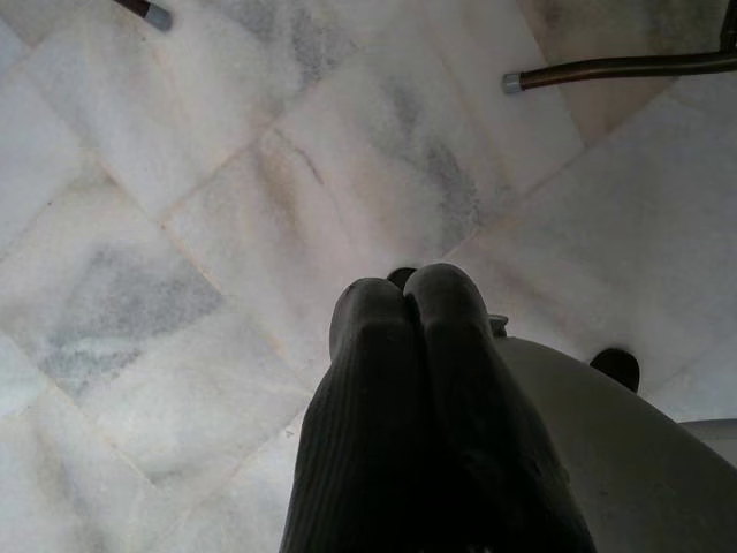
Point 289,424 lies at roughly 64.9 cm from the camera.
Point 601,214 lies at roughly 63.0 cm from the camera.
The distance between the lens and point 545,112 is 62.5 cm.
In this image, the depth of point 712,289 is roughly 63.2 cm.
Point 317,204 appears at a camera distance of 63.4 cm.
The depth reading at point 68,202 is 63.8 cm.
